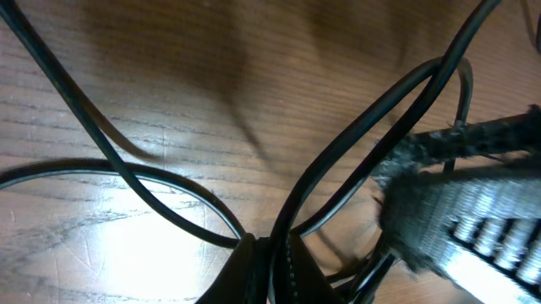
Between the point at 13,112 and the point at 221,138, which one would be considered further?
the point at 221,138

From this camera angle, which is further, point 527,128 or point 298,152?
point 298,152

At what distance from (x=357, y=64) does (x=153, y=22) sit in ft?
0.36

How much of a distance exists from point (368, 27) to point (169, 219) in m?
0.15

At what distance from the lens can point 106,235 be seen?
0.454ft

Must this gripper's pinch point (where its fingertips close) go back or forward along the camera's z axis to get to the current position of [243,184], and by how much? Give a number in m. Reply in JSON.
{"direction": "forward", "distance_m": 0.065}

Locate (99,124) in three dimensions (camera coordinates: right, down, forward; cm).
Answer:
(-7.5, -1.2, 11.8)

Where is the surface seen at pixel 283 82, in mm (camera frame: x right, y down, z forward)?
(6, -37, 146)

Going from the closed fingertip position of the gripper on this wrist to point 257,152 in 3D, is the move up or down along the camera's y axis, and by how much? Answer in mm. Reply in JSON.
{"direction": "up", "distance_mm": 34}

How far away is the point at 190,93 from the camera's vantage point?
129mm

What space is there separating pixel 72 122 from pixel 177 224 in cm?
7.1

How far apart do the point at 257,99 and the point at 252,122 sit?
0.042 ft

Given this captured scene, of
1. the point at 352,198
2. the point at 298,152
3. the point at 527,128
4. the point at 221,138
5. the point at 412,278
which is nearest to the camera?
the point at 527,128

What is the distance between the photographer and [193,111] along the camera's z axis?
0.13m

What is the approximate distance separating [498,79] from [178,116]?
24.9 cm

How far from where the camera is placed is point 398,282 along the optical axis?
28.1cm

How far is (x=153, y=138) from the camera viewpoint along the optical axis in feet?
0.43

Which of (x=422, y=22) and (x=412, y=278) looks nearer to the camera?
(x=422, y=22)

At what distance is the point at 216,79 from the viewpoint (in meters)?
0.13

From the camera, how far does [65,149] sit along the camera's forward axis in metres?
0.12

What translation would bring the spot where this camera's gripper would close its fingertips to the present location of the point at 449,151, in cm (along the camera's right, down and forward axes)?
(6.0, -3.4, -0.4)

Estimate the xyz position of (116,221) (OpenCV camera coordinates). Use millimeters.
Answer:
(-79, 35, 138)

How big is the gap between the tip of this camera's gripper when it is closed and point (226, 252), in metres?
0.09

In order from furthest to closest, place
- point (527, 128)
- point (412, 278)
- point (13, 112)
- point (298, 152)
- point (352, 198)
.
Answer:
1. point (412, 278)
2. point (352, 198)
3. point (298, 152)
4. point (13, 112)
5. point (527, 128)

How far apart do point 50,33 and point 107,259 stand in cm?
11.0

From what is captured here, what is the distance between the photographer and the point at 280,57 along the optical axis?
140 mm

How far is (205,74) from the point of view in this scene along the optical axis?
0.420 feet
